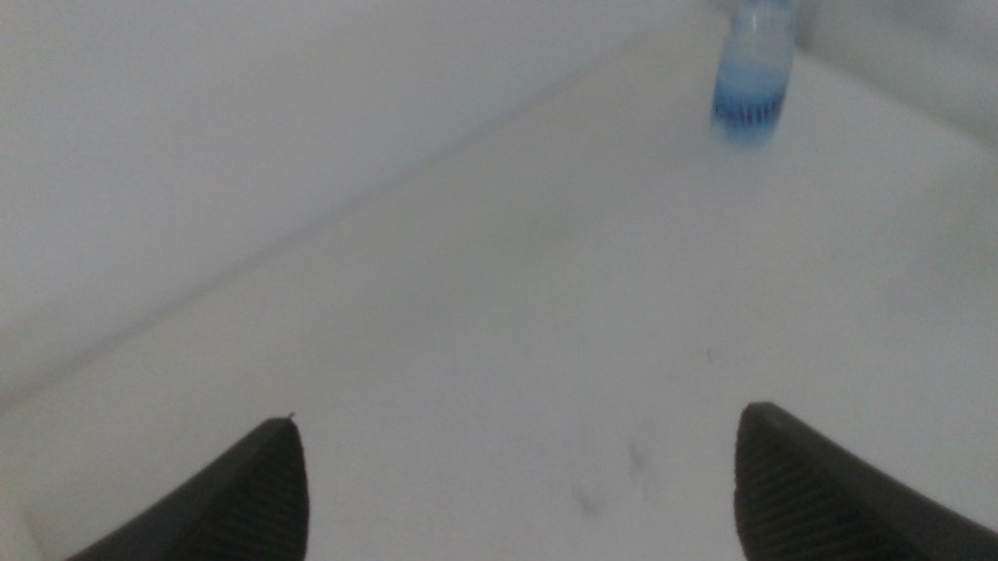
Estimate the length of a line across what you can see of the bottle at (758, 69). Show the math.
Physical size: about 6.6 cm
Edges: (719, 63), (790, 75)
Apparent size = sqrt((790 - 719)^2 + (75 - 63)^2) = 72 px
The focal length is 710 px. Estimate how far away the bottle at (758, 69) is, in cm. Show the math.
Distance = focal length * physical size / apparent size = 710 * 6.6 / 72 = 65.1 cm
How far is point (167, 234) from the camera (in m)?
0.60
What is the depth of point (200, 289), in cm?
65.3
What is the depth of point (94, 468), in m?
0.55
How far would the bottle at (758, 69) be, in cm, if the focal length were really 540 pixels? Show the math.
Distance = focal length * physical size / apparent size = 540 * 6.6 / 72 = 49.5 cm
